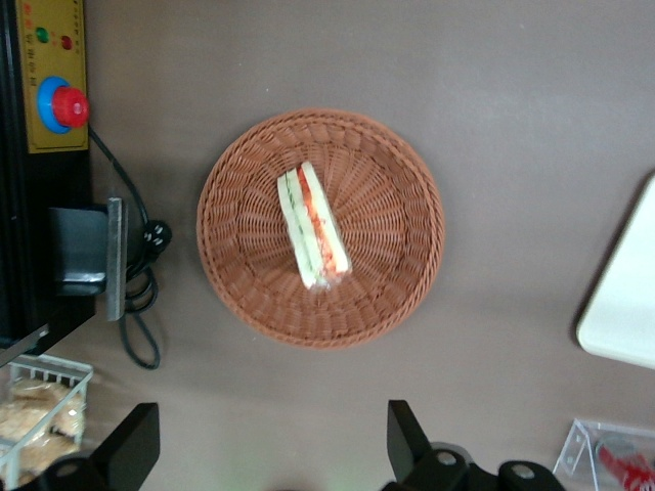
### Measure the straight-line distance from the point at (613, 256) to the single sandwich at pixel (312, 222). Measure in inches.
Around 15.7 inches

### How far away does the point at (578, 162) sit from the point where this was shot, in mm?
Around 485 millimeters

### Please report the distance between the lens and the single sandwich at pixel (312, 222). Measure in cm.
Around 42.4 centimeters

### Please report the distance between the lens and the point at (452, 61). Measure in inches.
Around 18.0 inches

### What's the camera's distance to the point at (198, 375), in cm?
Around 58.8 centimeters

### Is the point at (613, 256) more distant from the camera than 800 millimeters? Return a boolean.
False

